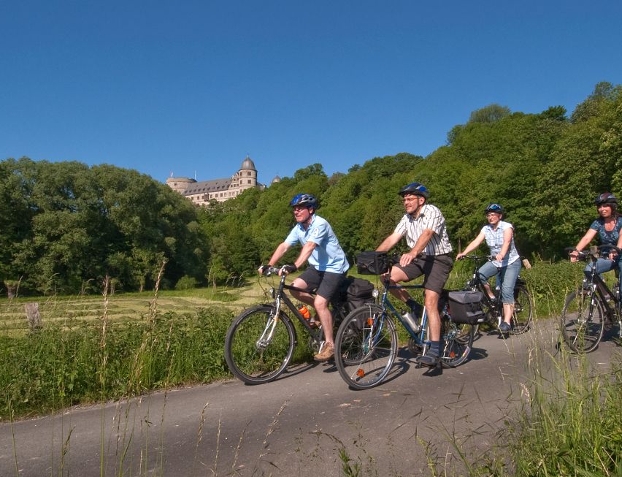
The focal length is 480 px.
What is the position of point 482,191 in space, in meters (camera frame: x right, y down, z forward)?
(15.96, -4.34, 44.97)

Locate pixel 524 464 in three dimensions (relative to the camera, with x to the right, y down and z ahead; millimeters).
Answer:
(1059, 1120, 2423)

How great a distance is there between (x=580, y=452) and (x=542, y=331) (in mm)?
4407

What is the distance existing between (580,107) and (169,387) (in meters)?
59.8

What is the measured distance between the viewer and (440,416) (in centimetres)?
389

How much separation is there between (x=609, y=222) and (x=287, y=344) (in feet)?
15.8

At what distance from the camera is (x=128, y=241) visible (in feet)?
160

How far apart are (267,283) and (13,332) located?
2.88 metres

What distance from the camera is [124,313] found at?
20.5 ft

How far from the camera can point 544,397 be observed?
112 inches

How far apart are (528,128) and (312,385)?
47.8 metres

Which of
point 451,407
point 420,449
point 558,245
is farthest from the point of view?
point 558,245

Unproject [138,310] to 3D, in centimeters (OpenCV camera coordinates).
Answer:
(-226, 94, 628)

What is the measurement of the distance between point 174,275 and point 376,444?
52.4m

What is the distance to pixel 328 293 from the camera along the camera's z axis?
5.57 metres

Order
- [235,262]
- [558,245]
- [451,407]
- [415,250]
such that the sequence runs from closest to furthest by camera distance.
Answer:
[451,407] < [415,250] < [558,245] < [235,262]

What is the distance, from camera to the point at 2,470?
10.7 feet

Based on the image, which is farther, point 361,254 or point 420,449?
point 361,254

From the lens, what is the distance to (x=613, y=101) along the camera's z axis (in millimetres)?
35105

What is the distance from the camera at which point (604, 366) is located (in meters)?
4.57

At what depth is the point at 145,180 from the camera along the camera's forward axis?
52134mm

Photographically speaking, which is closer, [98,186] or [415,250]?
[415,250]
